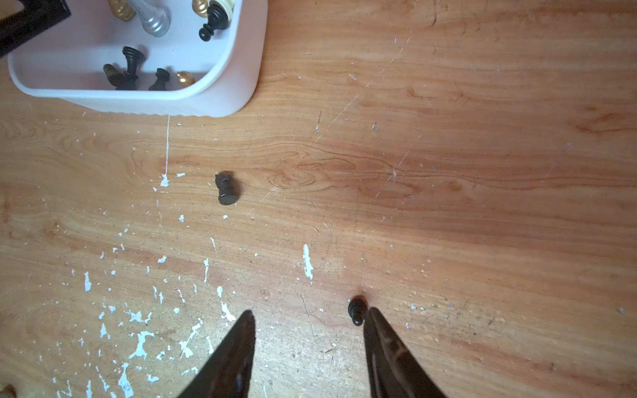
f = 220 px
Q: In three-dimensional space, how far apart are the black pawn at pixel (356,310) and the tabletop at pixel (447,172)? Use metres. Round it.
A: about 0.13 metres
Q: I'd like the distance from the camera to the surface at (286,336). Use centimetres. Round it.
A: about 20 centimetres
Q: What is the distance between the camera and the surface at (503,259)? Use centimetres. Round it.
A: about 17 centimetres
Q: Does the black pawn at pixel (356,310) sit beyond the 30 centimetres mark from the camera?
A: no
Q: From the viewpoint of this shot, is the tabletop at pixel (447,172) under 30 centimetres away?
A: yes
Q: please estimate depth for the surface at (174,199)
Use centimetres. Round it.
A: about 24 centimetres
